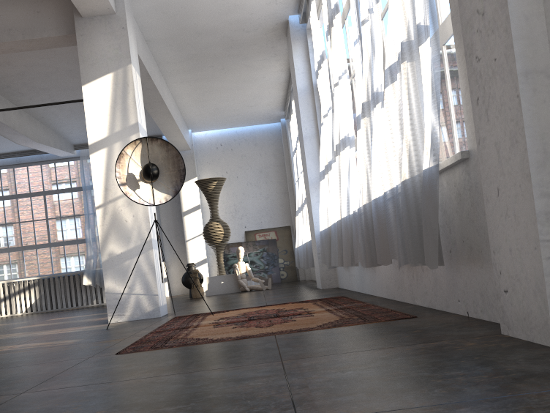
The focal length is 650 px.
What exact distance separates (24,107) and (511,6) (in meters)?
9.19

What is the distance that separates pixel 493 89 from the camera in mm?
2573

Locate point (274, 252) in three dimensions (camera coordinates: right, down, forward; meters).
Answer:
(-0.01, 1.14, 16.02)

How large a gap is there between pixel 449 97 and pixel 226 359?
6.61ft

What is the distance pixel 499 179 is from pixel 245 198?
542 inches

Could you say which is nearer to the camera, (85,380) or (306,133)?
(85,380)

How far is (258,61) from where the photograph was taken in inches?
450

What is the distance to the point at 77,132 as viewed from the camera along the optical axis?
582 inches

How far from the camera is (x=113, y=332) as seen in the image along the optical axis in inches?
220

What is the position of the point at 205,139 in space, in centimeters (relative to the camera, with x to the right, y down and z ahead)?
(-176, -167, 1640)

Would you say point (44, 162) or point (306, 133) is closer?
point (306, 133)

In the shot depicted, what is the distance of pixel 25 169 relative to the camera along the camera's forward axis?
16166 mm

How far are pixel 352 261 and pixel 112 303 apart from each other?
2715 mm

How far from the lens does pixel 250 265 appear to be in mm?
15875

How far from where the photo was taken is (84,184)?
16.0 meters

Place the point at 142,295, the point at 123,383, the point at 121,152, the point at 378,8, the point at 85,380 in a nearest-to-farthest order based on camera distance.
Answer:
the point at 123,383
the point at 85,380
the point at 378,8
the point at 121,152
the point at 142,295

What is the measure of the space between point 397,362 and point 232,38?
335 inches

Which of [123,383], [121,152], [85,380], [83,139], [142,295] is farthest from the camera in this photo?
[83,139]

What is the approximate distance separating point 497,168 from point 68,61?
8923 millimetres

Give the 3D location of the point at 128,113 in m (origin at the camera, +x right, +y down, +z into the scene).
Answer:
(-1.66, -1.05, 7.38)

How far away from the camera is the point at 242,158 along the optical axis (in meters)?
16.4

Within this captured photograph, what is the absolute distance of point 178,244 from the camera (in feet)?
52.9

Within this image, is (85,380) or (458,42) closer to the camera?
(85,380)
